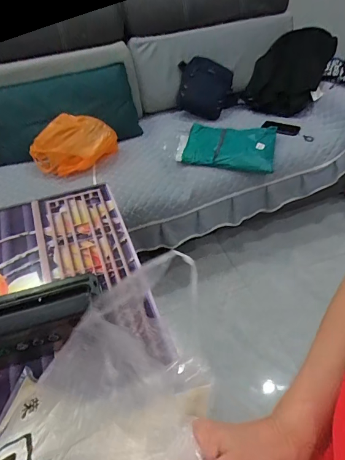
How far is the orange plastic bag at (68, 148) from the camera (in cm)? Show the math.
Opposite edges: (30, 146), (118, 146)
Physical size: about 31.7 cm
Size in pixels = 118 - 30 = 88 px
Focal length: about 370 px
Distance = focal length * physical size / size in pixels = 370 * 31.7 / 88 = 133.3 cm
